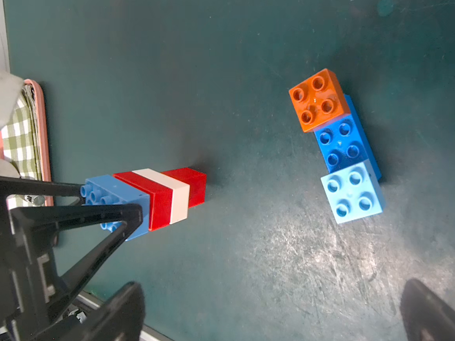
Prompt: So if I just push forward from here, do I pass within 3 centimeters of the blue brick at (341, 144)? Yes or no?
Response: No.

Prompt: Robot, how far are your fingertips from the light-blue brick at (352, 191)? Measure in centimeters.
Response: The fingertips are 10.3 centimeters from the light-blue brick at (352, 191).

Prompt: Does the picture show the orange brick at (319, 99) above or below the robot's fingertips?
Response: The orange brick at (319, 99) appears above the robot's fingertips in the picture.

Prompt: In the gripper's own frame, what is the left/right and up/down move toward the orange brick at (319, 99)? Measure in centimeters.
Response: 3.8 centimeters right and 3.5 centimeters up in the gripper's frame.

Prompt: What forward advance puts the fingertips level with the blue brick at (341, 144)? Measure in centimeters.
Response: About 11.6 centimeters, forward only.

